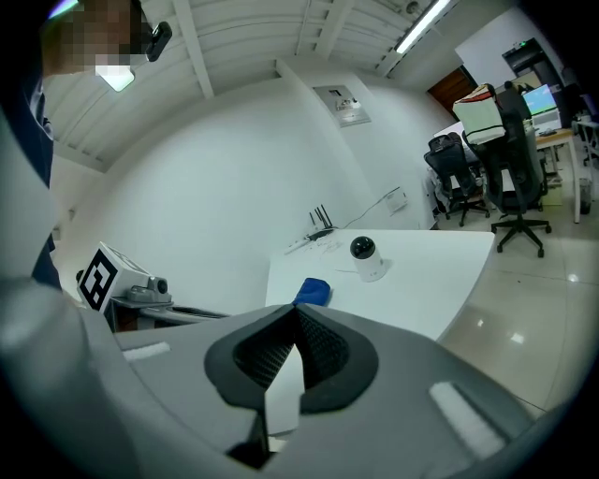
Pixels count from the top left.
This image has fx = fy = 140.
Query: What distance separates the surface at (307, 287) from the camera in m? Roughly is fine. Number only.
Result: 0.4
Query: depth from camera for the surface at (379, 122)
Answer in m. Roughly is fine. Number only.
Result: 1.2
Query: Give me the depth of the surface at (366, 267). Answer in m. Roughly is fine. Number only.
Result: 0.3
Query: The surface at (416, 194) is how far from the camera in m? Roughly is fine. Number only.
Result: 1.3
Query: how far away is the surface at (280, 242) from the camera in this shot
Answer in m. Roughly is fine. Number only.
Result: 1.3
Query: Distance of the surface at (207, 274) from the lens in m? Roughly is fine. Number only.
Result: 1.2
